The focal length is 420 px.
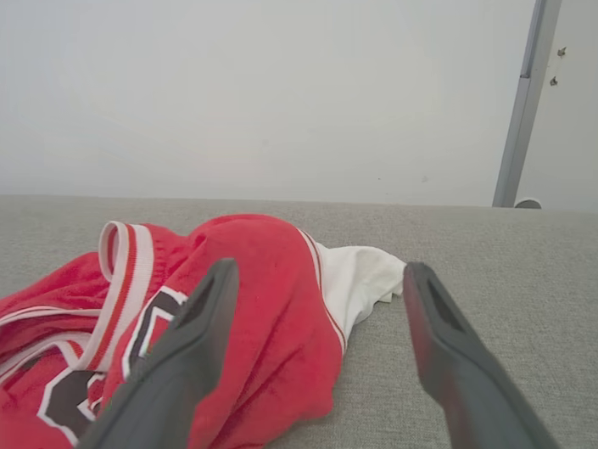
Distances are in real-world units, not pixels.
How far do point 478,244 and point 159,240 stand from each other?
244 millimetres

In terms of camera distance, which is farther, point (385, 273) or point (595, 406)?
point (385, 273)

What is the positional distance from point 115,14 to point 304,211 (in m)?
0.341

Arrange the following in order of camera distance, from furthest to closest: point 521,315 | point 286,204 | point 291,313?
point 286,204
point 521,315
point 291,313

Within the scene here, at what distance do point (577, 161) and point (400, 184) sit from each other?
264 mm

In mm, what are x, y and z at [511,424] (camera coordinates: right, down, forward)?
(32, 30, 64)

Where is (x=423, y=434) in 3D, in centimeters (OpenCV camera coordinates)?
(5.9, 9.9, 20.2)

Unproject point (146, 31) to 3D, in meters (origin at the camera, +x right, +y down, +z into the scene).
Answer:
(-0.184, -0.232, 0.498)

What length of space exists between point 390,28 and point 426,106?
104mm

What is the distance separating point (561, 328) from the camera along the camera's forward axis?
0.819 ft

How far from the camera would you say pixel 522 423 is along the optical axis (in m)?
0.064

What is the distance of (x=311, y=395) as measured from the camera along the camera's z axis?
0.184 m

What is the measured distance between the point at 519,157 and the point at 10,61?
695mm

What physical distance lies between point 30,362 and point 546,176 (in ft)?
2.107

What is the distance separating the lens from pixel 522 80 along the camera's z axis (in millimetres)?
502

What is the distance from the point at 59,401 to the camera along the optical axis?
0.181m

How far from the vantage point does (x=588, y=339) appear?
9.48 inches

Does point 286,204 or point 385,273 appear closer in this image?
point 385,273

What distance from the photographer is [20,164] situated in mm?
605

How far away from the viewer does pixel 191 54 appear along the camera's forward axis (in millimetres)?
507

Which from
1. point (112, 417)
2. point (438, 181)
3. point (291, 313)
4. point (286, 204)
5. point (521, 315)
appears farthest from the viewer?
point (438, 181)

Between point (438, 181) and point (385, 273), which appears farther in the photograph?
point (438, 181)

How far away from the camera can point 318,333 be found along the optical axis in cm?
19.5
